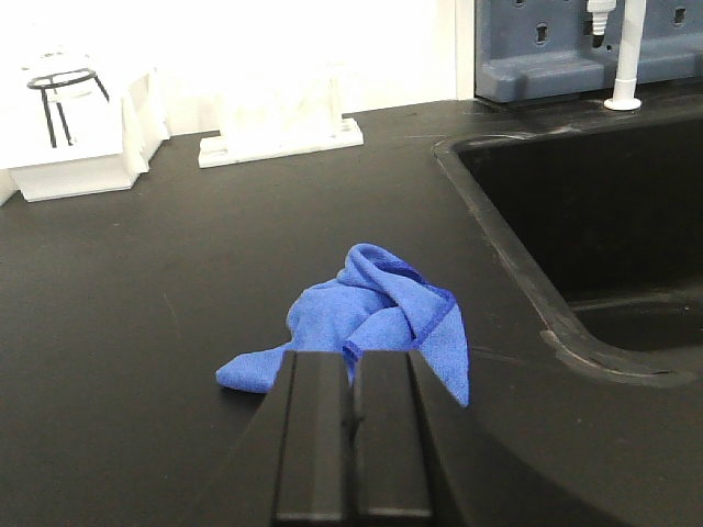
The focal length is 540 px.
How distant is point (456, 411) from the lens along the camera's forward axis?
92 mm

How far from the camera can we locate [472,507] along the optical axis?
6.8 centimetres

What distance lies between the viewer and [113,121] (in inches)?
25.02

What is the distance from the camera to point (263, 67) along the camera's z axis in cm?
73.6

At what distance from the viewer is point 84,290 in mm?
475

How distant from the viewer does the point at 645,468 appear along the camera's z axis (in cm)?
26.9

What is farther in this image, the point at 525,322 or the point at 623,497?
the point at 525,322

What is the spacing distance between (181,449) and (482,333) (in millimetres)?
201

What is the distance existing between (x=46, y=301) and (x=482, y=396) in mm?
367

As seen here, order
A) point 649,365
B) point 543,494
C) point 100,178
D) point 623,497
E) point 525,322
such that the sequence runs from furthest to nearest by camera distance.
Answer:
point 100,178
point 525,322
point 649,365
point 623,497
point 543,494

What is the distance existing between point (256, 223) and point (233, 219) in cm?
3.2

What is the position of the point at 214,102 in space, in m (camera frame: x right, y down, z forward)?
(-0.176, -0.183, 0.693)

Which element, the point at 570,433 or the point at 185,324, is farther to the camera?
the point at 185,324

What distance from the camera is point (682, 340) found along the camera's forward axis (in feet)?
2.436

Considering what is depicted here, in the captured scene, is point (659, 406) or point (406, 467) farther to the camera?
point (659, 406)

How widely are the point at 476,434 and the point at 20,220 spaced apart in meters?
0.672

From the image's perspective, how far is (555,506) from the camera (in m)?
0.068

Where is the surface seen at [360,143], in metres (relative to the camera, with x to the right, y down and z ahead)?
(0.010, -0.138, 0.726)

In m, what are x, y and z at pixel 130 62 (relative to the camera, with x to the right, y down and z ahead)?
(-0.321, -0.266, 0.790)

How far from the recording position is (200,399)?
344 mm

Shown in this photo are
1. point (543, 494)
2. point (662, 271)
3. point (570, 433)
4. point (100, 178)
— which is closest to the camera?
point (543, 494)

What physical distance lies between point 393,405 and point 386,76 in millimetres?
799

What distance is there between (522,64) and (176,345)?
635 millimetres
